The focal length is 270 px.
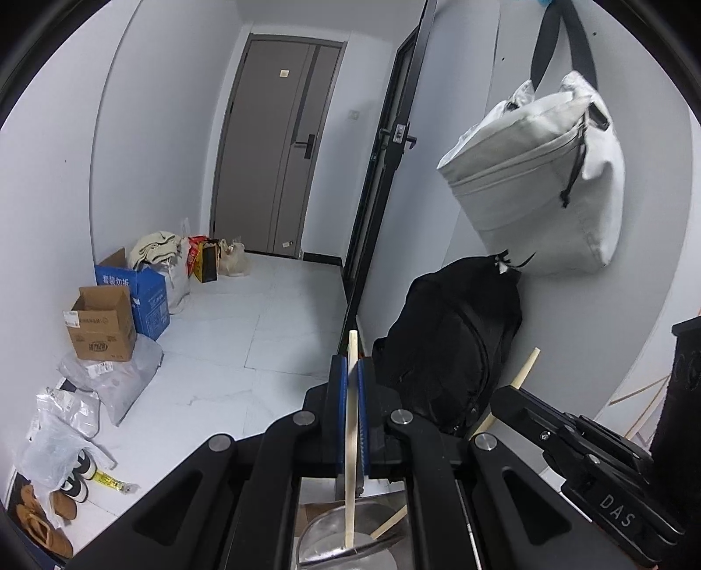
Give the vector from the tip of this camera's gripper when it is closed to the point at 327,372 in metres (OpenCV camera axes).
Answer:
(-0.100, 0.294, 1.055)

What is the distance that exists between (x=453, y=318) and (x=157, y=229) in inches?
66.84

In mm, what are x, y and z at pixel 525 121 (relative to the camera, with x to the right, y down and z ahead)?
(151, -152, 157)

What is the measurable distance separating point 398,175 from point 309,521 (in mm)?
1252

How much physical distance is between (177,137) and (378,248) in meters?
1.457

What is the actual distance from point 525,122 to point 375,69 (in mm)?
2323

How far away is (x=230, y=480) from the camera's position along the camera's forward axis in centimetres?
5.5

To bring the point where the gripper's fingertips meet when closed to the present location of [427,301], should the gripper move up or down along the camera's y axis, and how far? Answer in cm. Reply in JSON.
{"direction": "up", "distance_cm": 3.0}

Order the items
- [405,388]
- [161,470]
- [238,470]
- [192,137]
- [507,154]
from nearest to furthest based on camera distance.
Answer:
[238,470] < [507,154] < [405,388] < [161,470] < [192,137]

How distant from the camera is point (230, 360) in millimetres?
1093

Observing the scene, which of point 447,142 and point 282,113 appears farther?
point 282,113

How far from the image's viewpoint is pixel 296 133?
1.880 meters

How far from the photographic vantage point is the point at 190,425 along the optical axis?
74.5cm

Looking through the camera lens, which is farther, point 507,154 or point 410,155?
point 410,155

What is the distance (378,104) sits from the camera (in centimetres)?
181.2

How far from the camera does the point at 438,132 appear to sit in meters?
0.758

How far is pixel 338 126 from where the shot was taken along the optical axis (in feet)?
6.189

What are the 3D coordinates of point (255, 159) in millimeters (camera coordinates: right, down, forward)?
(-786, -1165, 1945)

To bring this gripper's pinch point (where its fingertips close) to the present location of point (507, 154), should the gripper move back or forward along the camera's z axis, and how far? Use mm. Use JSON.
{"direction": "forward", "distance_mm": 59}

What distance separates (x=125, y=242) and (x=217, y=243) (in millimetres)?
712

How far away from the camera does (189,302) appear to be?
1380 millimetres

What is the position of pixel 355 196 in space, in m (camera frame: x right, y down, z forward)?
(0.046, -0.867, 2.179)

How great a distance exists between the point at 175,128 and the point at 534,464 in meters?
2.072

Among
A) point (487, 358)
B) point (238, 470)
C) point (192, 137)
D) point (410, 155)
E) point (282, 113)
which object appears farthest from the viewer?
point (282, 113)

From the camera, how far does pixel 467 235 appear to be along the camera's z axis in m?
0.583

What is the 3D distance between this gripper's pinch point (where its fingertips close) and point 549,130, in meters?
0.247

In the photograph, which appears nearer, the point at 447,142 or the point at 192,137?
the point at 447,142
